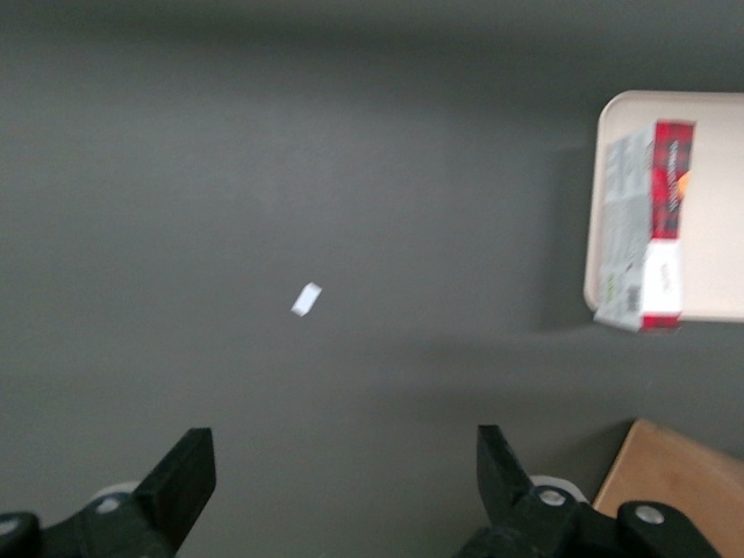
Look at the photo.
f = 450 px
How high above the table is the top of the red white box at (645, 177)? It reaches 108 mm.
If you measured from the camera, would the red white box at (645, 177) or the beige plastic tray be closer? I'd say the red white box.
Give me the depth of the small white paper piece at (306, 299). The depth is 567 mm.
